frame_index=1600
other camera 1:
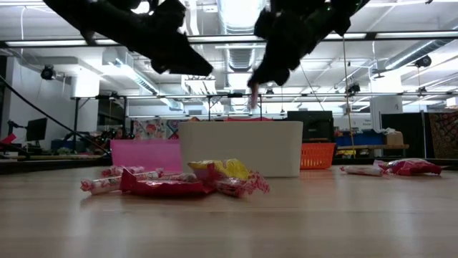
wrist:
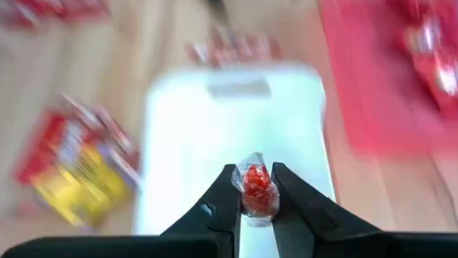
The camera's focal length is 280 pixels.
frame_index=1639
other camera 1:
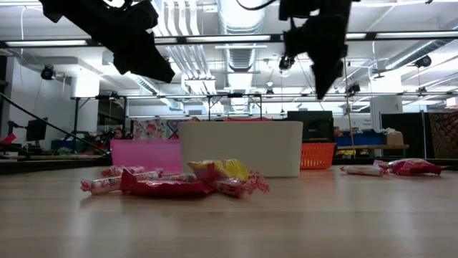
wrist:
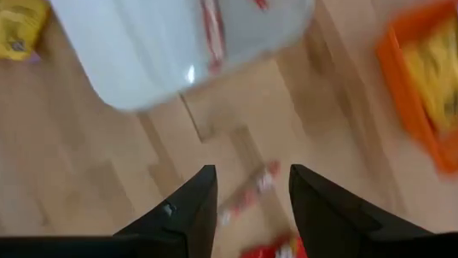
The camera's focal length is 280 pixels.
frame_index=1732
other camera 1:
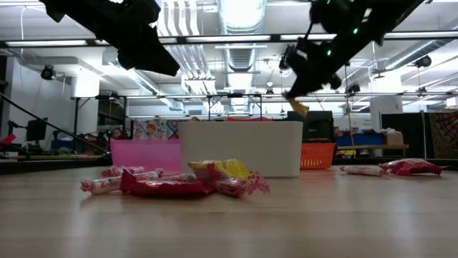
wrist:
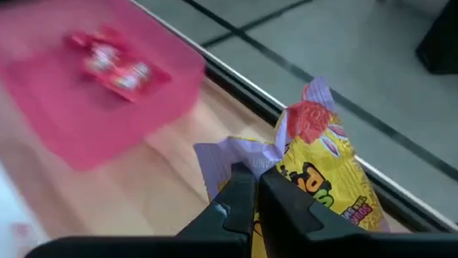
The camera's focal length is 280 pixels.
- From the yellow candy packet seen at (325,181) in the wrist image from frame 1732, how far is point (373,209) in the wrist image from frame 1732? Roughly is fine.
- 26 mm.
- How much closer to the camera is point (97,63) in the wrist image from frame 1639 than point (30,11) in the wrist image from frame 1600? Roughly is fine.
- 232 mm.
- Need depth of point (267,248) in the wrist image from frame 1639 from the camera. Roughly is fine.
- 253 mm.
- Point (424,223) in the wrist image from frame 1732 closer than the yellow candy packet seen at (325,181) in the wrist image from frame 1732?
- No.
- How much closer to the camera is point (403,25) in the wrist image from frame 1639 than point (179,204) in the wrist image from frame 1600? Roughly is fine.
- 79 mm.
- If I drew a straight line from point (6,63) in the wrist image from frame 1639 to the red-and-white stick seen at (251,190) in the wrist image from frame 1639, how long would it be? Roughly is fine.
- 253 mm.
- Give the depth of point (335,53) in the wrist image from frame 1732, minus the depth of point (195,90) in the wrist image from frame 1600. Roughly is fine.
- 1673 mm.
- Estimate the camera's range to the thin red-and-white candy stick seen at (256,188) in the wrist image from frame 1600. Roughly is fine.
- 87 mm.
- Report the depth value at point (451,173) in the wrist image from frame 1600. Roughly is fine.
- 257 mm.
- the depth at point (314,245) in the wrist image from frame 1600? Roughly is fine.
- 61 mm.
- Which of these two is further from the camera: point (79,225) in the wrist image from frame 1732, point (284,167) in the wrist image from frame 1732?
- Point (79,225) in the wrist image from frame 1732.
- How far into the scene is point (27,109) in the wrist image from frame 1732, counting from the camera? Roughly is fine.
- 311 mm.
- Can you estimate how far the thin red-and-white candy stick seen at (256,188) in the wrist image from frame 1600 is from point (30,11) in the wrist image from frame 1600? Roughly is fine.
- 477 mm.
